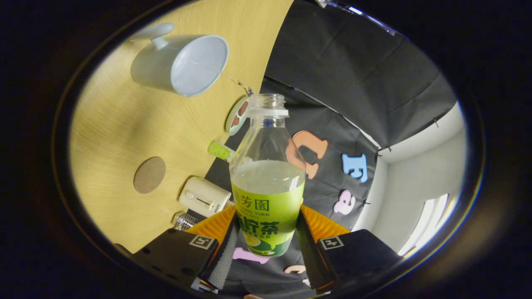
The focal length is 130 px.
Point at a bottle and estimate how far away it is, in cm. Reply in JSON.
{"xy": [267, 165], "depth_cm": 9.2}
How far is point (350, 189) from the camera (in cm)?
91.0
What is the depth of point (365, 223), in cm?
104.4
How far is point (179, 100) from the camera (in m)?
0.23
